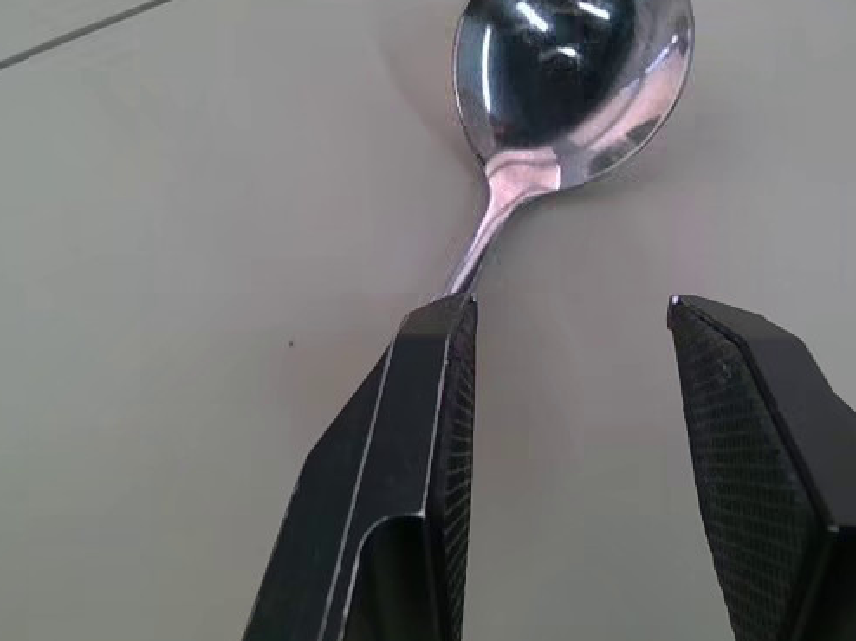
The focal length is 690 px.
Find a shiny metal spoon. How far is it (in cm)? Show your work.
Position in the image: (574, 30)
Opposite edges: (457, 104), (670, 113)
Apparent size = sqrt((670 - 457)^2 + (113 - 104)^2) = 213 px
Physical size: about 3.9 cm
Depth = focal length * physical size / apparent size = 690 * 3.9 / 213 = 12.6 cm
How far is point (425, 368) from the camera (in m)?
0.07
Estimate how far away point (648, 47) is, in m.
0.12
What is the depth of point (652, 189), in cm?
13.5
